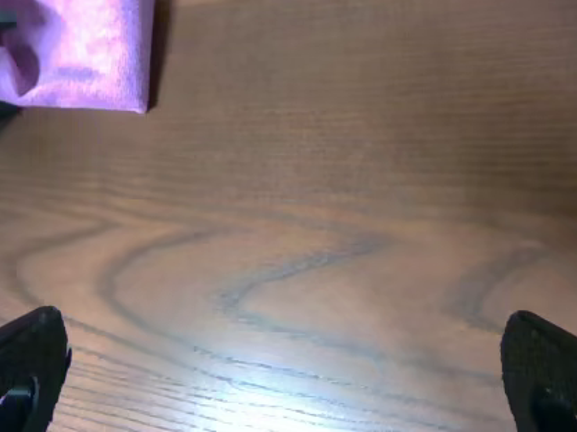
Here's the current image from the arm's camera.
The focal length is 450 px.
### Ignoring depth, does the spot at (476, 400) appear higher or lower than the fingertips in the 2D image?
lower

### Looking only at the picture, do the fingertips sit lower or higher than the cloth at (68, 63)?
lower

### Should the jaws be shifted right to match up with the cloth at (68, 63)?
no

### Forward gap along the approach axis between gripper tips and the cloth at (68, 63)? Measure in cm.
28.3 cm

